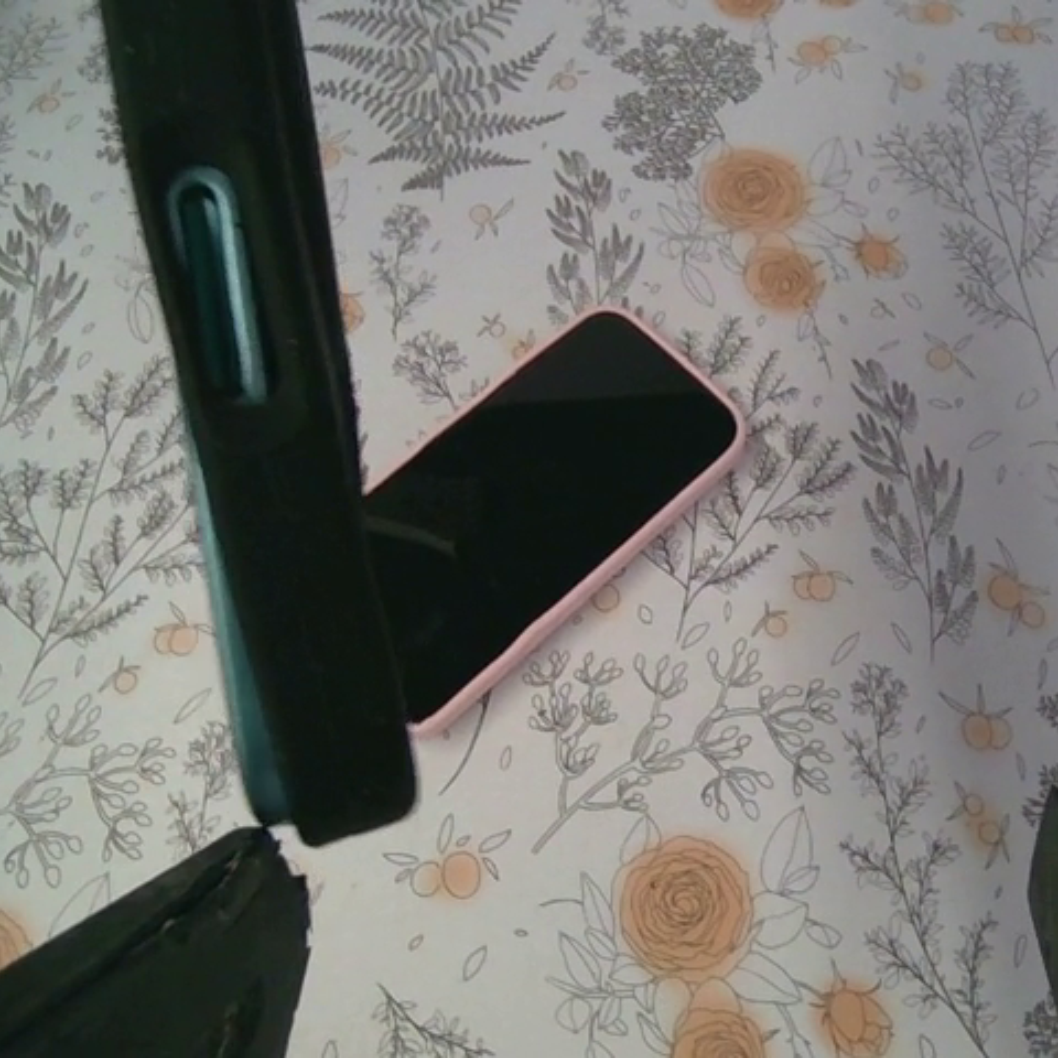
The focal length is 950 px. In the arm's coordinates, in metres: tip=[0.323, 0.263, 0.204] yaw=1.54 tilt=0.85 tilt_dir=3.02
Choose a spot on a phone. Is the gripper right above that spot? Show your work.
Phone: at (525, 501)
Spot straight below the gripper: (632, 914)
Error right in the picture ≈ -0.037 m
Error up in the picture ≈ 0.123 m
Picture right, in the arm's axes = (cos(yaw), sin(yaw)) = (cos(1.54), sin(1.54)) = (0.031, 1.000)
Picture up, in the arm's axes = (-sin(yaw), cos(yaw)) = (-1.000, 0.031)
Move = error right × picture right + error up × picture up = -0.037 × (0.031, 1.000) + 0.123 × (-1.000, 0.031) = (-0.124, -0.033) m
Target = tip + move = (0.323, 0.263) + (-0.124, -0.033) = (0.199, 0.230) m
Length of the move = √((-0.124)² + (-0.033)²) = 0.128 m
Lined up (within 0.02 m)? 0.128 ≥ 0.02, so no
